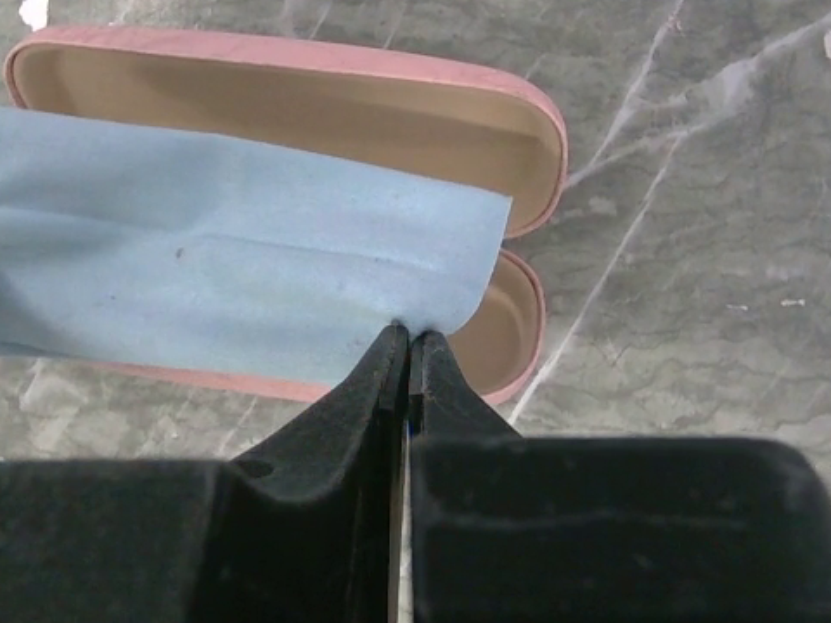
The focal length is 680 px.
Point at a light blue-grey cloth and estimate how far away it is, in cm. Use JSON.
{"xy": [118, 243], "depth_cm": 16.4}
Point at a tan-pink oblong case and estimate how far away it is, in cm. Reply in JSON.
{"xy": [414, 113], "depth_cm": 18.4}
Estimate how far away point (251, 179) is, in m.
0.164
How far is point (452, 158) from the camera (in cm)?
19.8
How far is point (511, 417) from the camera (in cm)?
22.4
